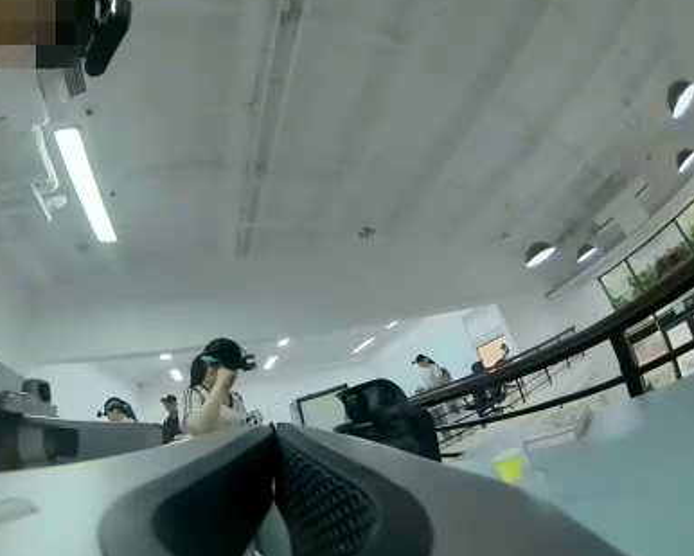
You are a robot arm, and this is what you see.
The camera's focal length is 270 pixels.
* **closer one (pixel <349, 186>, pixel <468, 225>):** pixel <349, 186>
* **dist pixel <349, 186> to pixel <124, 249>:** 10 ft
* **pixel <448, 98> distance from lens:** 10 ft
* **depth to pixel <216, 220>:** 10 ft
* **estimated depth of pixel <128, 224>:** 8 ft
